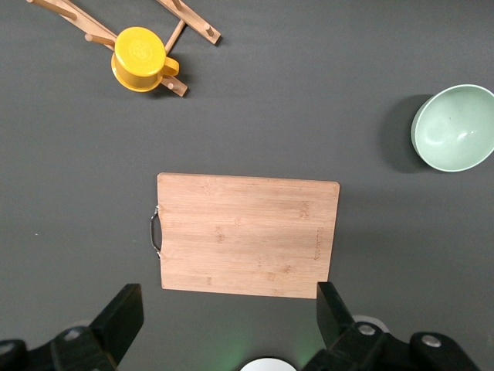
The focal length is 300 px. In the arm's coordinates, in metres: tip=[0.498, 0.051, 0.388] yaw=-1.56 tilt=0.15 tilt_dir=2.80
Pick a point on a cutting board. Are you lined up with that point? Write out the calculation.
Cutting board: pixel (247, 231)
Spot straight below the gripper: (255, 172)
Offset right in the picture ≈ -0.015 m
Offset up in the picture ≈ -0.112 m
Picture right, in the arm's axes = (cos(yaw), sin(yaw)) = (cos(-1.56), sin(-1.56)) = (0.011, -1.000)
Picture up, in the arm's axes = (-sin(yaw), cos(yaw)) = (1.000, 0.011)
Move = offset right × picture right + offset up × picture up = -0.015 × (0.011, -1.000) + (-0.112) × (1.000, 0.011) = (-0.112, 0.014) m
Goal = tip + move = (0.498, 0.051) + (-0.112, 0.014) = (0.386, 0.065) m
Distance to move = √((-0.112)² + 0.014²) = 0.113 m
Lined up (within 0.02 m)? 0.113 ≥ 0.02, so no
